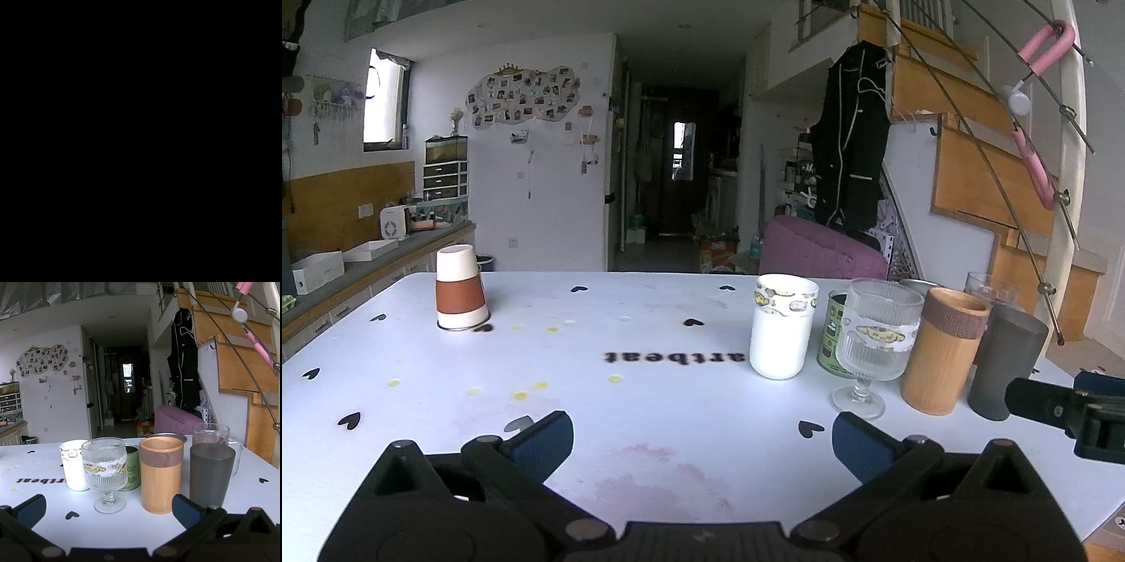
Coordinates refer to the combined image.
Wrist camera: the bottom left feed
1. how long is the bamboo tumbler near [160, 474] actually, not in the image
Answer in mm. Tell me briefly.
Looks like 135 mm.
2. Width across the bamboo tumbler near [160, 474], please. Answer in mm. Tell me briefly.
64 mm
3. Depth of the bamboo tumbler near [160, 474] from the viewer? Answer in mm. Tell me briefly.
It's 277 mm away.
4. The dark grey tumbler near [211, 473] from the bamboo tumbler near [160, 474], distance? Answer in mm. Tell me briefly.
Straight line: 75 mm.
